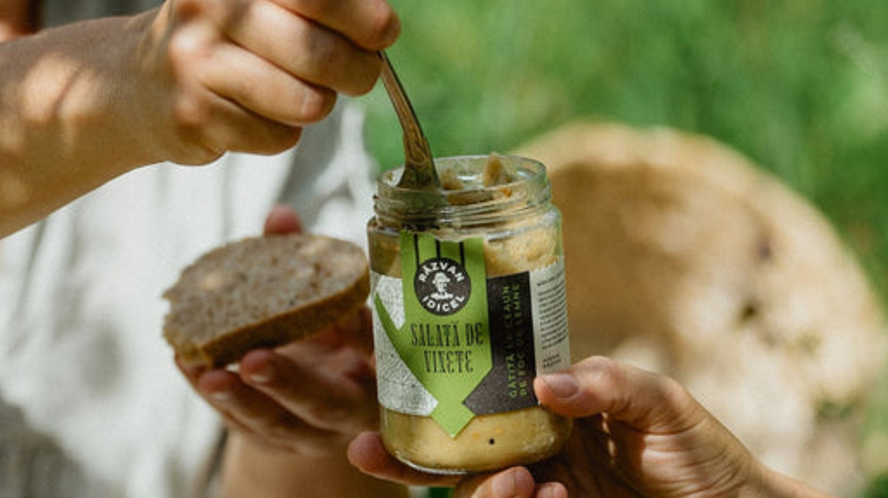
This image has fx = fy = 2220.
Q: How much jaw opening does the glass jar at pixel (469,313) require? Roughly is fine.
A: 7 cm
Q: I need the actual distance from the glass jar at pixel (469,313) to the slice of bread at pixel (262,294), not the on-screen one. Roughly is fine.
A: Just about 21 cm.
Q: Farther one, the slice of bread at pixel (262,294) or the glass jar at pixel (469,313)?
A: My answer is the slice of bread.
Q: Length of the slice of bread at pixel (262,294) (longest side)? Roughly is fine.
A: It comes to about 10 cm.
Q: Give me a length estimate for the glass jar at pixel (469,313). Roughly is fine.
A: close to 11 cm
